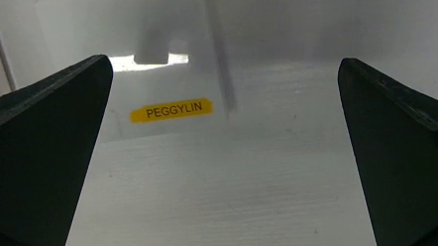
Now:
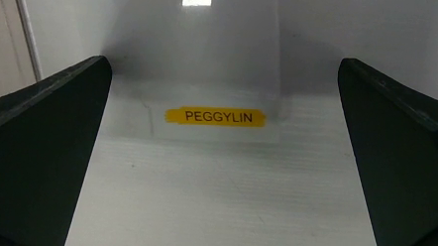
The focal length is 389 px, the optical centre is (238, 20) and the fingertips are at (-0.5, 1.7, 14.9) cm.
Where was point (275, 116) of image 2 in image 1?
[220, 101]
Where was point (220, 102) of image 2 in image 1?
[173, 97]
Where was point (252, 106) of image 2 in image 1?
[199, 96]
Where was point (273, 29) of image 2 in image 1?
[204, 29]
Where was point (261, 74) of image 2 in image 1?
[203, 68]
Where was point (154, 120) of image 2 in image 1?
[121, 123]
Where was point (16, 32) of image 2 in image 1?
out of view
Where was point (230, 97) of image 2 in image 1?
[180, 91]
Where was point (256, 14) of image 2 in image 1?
[189, 18]
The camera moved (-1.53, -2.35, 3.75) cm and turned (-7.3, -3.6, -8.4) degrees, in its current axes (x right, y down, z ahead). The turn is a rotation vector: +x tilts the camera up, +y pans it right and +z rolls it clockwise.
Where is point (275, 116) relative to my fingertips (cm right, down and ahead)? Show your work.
Same point in image 1: (220, 101)
Lens distortion: small
Without the rotation = (220, 101) rotated by (7.3, 3.6, 8.4) degrees = (237, 49)
Shift in y = 49 - 116 = -67 px
Pixels from centre = 49 - 20 = 29 px
Depth = (focal length * move down - pixels from centre * move ahead) / shift = (389 * (-2.35) - 29 * 3.75) / (-67) = (-914.15 - 108.75) / (-67) = -1022.9 / (-67) = 15.3 cm
Right of the camera = (x - centre x) * depth / focal length = (275 - 238) * 15.3 / 389 = 1.5 cm
Down from the camera = (y - centre y) * depth / focal length = (116 - 20) * 15.3 / 389 = 3.8 cm
From the fingertips = (right, down, depth) - fingertips = (1.5, 3.8, 15.3) - (-0.5, 1.7, 14.9) = (2.0, 2.1, 0.4) cm
Is that point where the fingertips would close? maybe
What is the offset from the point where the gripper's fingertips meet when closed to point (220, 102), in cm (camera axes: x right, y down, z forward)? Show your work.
Same point in image 1: (173, 97)
Lens distortion: small
Without the rotation = (173, 97) rotated by (7.3, 3.6, 8.4) degrees = (192, 38)
Shift in y = 38 - 102 = -64 px
Pixels from centre = 38 - 20 = 18 px
Depth = (focal length * move down - pixels from centre * move ahead) / shift = (389 * (-2.35) - 18 * 3.75) / (-64) = (-914.15 - 67.5) / (-64) = -981.65 / (-64) = 15.3 cm
Right of the camera = (x - centre x) * depth / focal length = (220 - 238) * 15.3 / 389 = -0.7 cm
Down from the camera = (y - centre y) * depth / focal length = (102 - 20) * 15.3 / 389 = 3.2 cm
From the fingertips = (right, down, depth) - fingertips = (-0.7, 3.2, 15.3) - (-0.5, 1.7, 14.9) = (-0.2, 1.5, 0.4) cm
Is that point where the fingertips would close? maybe
